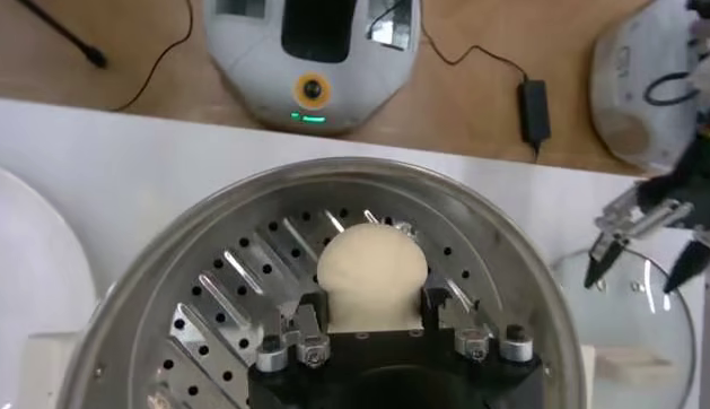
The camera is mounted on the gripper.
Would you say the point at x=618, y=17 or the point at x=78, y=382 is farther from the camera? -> The point at x=618, y=17.
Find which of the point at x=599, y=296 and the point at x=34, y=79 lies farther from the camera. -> The point at x=34, y=79.
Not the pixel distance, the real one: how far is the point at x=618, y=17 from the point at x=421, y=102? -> 89.4 cm.
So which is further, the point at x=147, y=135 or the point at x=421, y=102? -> The point at x=421, y=102.
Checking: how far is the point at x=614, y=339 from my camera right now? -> 46.9 cm.
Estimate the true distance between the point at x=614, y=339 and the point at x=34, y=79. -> 142.2 cm.
